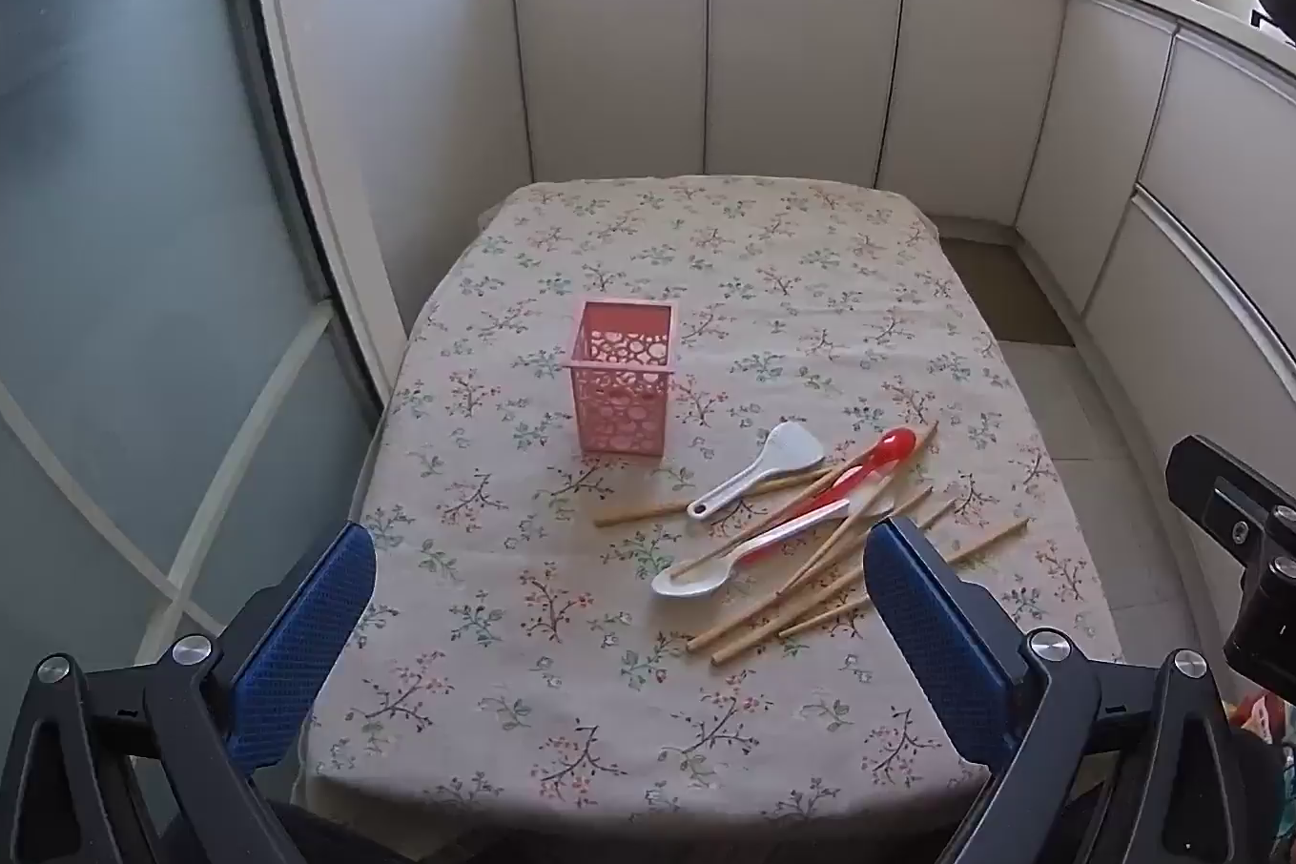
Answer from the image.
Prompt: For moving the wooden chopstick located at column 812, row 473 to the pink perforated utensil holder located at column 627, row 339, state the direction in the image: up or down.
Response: up

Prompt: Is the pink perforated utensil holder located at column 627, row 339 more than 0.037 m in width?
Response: Yes.

